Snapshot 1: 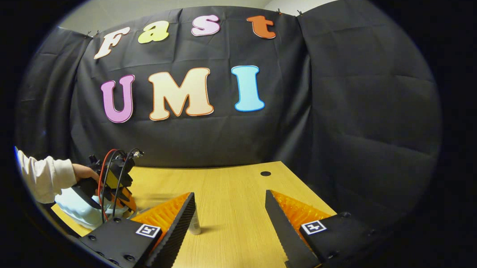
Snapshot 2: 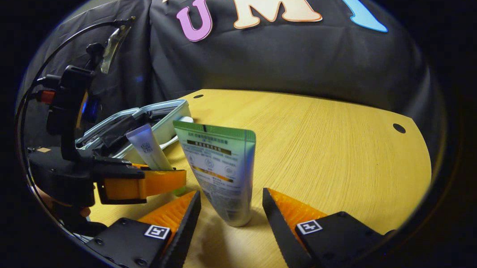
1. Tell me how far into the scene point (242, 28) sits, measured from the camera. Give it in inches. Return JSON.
{"answer_in": 17.9}
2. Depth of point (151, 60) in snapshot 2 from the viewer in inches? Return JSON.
{"answer_in": 31.0}
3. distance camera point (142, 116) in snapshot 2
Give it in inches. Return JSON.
{"answer_in": 18.0}
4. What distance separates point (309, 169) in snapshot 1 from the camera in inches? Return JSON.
{"answer_in": 38.2}
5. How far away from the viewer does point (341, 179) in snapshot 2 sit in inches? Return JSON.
{"answer_in": 7.3}
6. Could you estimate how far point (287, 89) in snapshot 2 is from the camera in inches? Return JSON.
{"answer_in": 21.6}
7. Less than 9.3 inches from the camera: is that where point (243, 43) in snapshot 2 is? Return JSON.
{"answer": false}
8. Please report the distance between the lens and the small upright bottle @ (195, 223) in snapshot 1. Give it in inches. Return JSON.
{"answer_in": 12.3}
